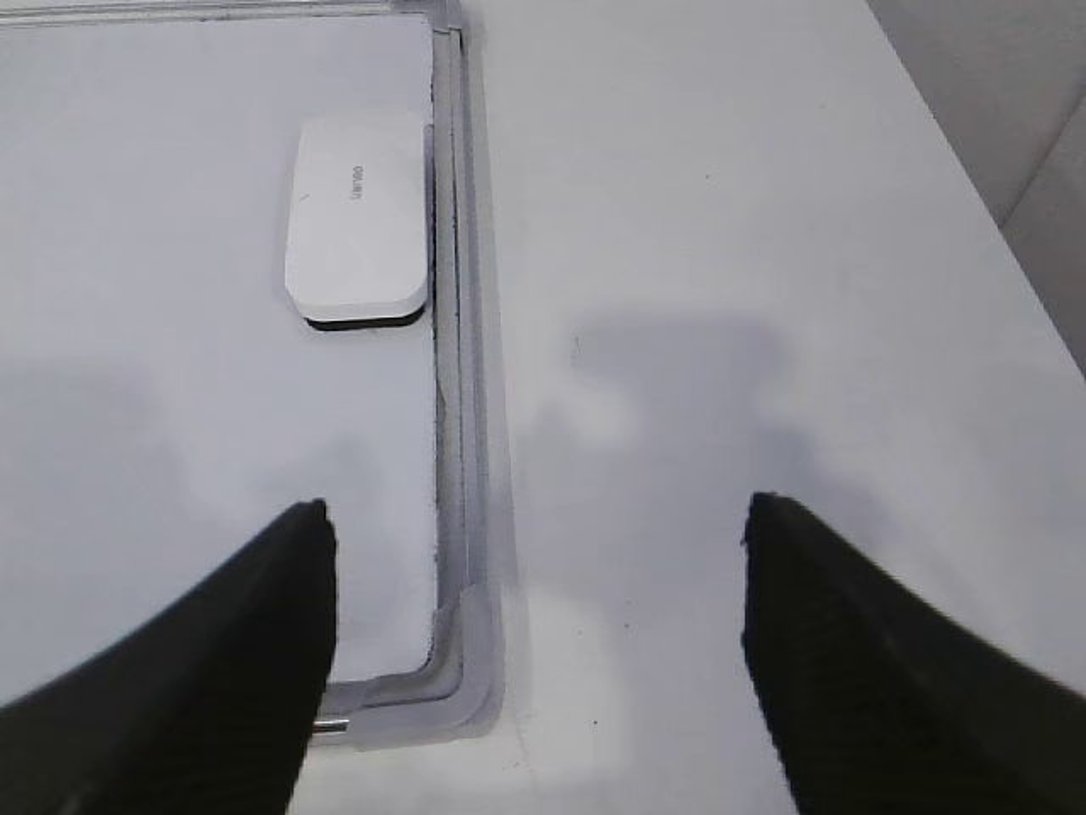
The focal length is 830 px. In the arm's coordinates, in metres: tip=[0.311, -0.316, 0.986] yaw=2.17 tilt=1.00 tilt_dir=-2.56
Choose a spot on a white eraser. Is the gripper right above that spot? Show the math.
White eraser: pixel (357, 233)
Spot straight below the gripper: (516, 749)
Error right in the picture ≈ -0.073 m
Error up in the picture ≈ 0.213 m
Picture right, in the arm's axes = (cos(yaw), sin(yaw)) = (cos(2.17), sin(2.17)) = (-0.564, 0.826)
Picture up, in the arm's axes = (-sin(yaw), cos(yaw)) = (-0.826, -0.564)
Move = error right × picture right + error up × picture up = -0.073 × (-0.564, 0.826) + 0.213 × (-0.826, -0.564) = (-0.135, -0.180) m
Target = tip + move = (0.311, -0.316) + (-0.135, -0.180) = (0.176, -0.496) m
Length of the move = √((-0.135)² + (-0.180)²) = 0.225 m
Lined up (within 0.02 m)? 0.225 ≥ 0.02, so no
